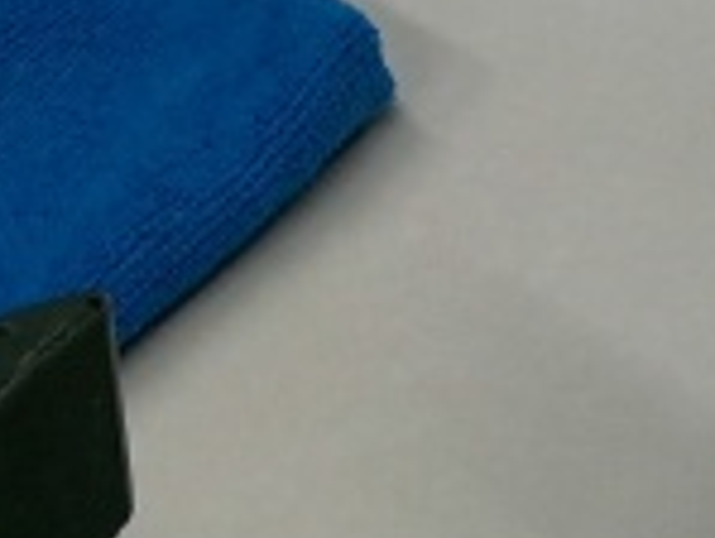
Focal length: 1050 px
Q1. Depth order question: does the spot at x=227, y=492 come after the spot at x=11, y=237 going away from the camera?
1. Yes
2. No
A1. 2

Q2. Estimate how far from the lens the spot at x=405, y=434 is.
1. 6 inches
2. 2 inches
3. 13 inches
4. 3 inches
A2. 1

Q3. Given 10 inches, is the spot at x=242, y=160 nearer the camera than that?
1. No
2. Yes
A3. 2

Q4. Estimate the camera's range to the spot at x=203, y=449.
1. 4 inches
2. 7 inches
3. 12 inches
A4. 2

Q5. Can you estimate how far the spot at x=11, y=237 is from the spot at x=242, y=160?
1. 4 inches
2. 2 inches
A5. 2

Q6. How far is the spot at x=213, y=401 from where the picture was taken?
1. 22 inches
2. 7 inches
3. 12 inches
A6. 2

